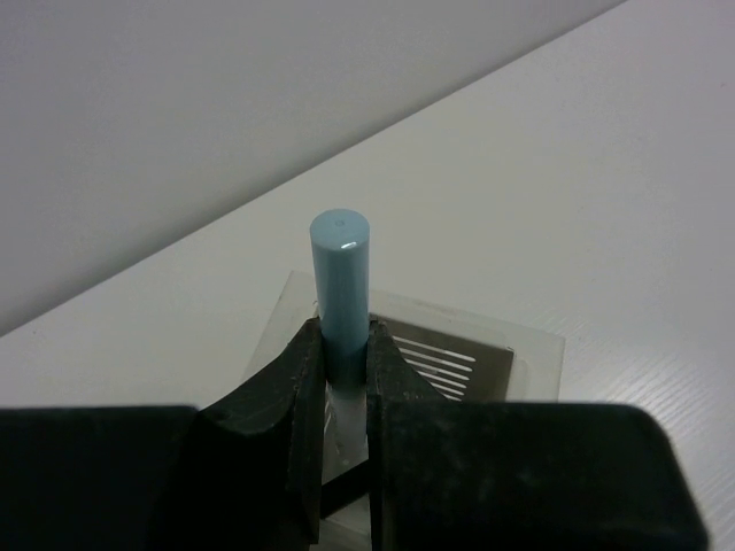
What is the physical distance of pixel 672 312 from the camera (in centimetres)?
28.7

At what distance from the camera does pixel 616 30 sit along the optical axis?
431 millimetres

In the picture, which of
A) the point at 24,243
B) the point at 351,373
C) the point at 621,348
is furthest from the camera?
the point at 24,243

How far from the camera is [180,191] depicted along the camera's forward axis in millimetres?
340

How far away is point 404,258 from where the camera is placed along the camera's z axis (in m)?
0.328

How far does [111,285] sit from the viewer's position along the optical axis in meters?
0.344

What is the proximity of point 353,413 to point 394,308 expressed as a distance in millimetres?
45

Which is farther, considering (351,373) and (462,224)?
(462,224)

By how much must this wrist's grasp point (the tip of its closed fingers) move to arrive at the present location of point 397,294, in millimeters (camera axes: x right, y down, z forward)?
(25, -6, 165)

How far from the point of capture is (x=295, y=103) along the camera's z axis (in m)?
0.340

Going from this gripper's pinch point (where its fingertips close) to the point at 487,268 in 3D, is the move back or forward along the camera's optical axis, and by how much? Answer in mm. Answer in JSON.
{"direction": "forward", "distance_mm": 169}

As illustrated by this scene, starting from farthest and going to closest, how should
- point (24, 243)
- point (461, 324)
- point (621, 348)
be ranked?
point (24, 243) → point (621, 348) → point (461, 324)

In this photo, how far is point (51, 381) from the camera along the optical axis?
12.19 inches

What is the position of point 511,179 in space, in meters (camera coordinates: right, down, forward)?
(0.111, -0.076, 0.355)

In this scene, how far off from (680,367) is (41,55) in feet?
1.315

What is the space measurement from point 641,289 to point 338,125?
0.261 m

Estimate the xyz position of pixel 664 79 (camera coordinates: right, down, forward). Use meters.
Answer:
(0.258, -0.173, 0.392)

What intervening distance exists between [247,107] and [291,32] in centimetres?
5.9

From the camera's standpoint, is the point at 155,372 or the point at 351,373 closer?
the point at 351,373

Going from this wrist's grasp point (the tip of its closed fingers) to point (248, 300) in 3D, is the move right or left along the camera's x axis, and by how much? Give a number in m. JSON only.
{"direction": "left", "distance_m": 0.082}

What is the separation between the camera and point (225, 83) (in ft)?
0.983

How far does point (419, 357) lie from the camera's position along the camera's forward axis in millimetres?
168

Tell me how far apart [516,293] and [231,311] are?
7.87 inches

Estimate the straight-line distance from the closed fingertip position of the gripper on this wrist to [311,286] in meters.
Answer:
0.035

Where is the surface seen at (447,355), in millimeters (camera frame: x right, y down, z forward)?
(27, 29, 163)

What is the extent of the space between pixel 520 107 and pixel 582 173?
88 millimetres

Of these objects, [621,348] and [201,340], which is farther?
[201,340]
